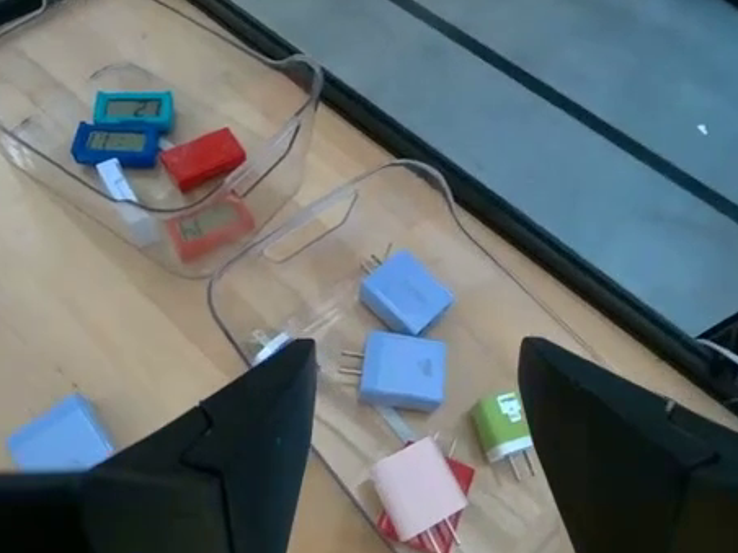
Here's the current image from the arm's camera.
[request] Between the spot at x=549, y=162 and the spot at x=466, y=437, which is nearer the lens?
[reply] The spot at x=466, y=437
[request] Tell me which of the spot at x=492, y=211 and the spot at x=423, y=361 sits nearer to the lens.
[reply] The spot at x=423, y=361
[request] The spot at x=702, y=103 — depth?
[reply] ~192.9 centimeters
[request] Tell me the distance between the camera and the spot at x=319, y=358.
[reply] ~39.2 centimeters
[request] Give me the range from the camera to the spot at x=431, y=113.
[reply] ~173.9 centimeters
